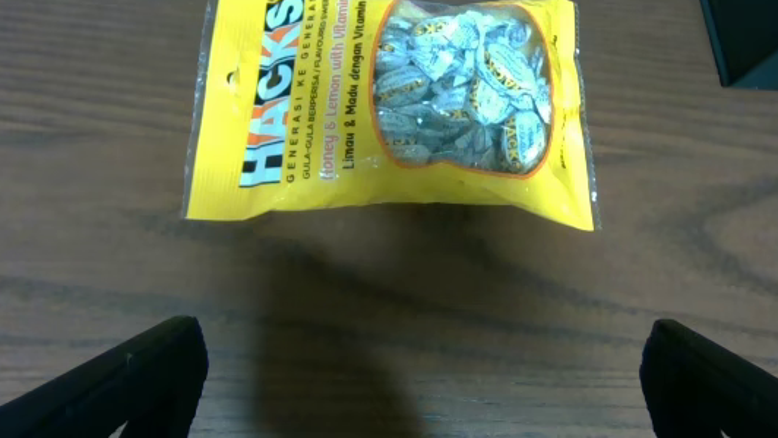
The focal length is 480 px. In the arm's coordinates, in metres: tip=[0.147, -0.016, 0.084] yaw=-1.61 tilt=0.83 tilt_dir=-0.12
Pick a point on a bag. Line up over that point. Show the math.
Bag: pixel (379, 100)
Spot straight below the gripper: (394, 350)
Gap right in the picture ≈ -0.011 m
Gap up in the picture ≈ 0.092 m
Picture right, in the arm's axes = (cos(yaw), sin(yaw)) = (cos(-1.61), sin(-1.61)) = (-0.039, -0.999)
Picture up, in the arm's axes = (-sin(yaw), cos(yaw)) = (0.999, -0.039)
Move = gap right · picture right + gap up · picture up = -0.011 · (-0.039, -0.999) + 0.092 · (0.999, -0.039) = (0.092, 0.007) m
Goal = tip + move = (0.147, -0.016) + (0.092, 0.007) = (0.239, -0.009) m
Distance to move = √(0.092² + 0.007²) = 0.092 m
Lined up before moving (within 0.02 m)? 0.092 ≥ 0.02, so no
